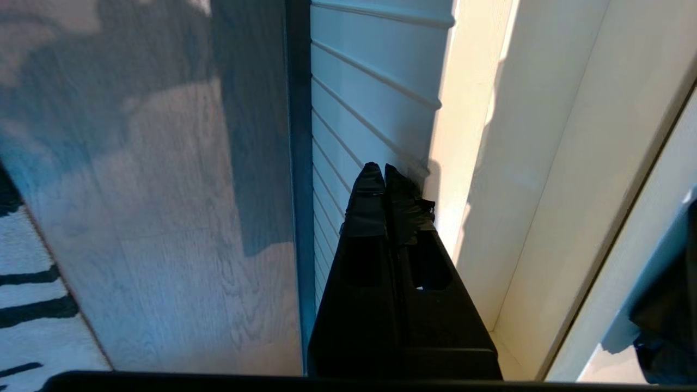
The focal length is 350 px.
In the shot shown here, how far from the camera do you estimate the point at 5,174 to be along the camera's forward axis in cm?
42.0

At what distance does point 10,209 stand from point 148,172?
166 millimetres

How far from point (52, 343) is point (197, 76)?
0.48 meters

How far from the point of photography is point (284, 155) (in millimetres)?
539

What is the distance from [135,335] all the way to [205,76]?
461 mm

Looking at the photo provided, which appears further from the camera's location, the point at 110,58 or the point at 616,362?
the point at 110,58

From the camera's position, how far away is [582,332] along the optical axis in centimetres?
22.3

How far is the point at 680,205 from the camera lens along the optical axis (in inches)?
6.44

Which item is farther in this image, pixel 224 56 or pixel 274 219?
pixel 274 219

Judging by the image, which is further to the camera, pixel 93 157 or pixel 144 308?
pixel 144 308

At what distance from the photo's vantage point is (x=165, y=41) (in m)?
0.41

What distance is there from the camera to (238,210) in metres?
0.56

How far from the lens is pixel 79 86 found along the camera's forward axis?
40.5cm

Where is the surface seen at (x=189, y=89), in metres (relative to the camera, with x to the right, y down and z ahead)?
(-0.207, -0.139, 0.447)

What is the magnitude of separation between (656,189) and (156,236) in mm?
575

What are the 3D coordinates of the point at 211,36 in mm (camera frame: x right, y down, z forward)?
(-171, -197, 427)

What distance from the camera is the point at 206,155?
0.50 m

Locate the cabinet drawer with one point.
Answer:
[375,103]
